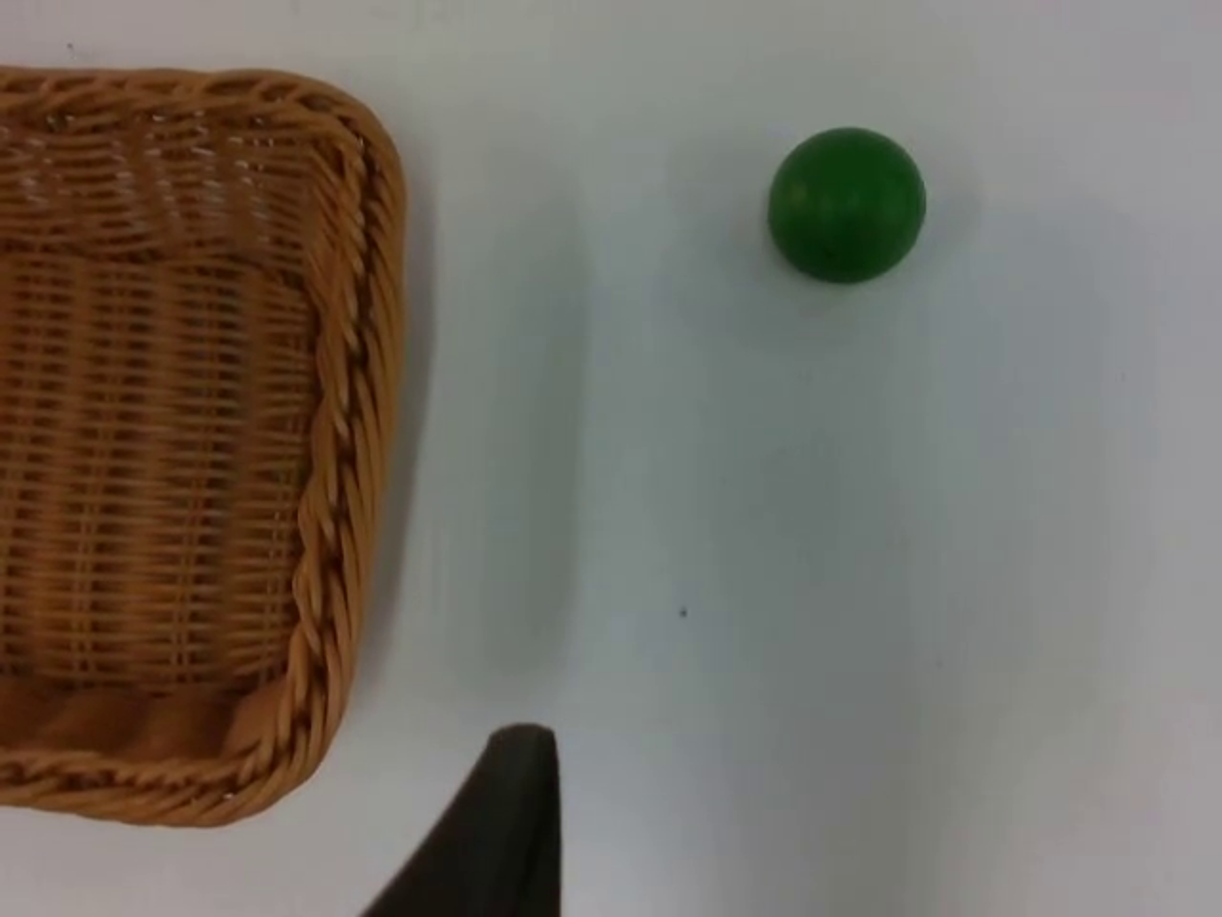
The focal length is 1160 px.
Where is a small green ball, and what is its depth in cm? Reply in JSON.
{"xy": [846, 203], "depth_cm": 32.8}
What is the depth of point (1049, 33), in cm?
37.5
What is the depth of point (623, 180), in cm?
36.9
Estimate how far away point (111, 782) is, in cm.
27.0
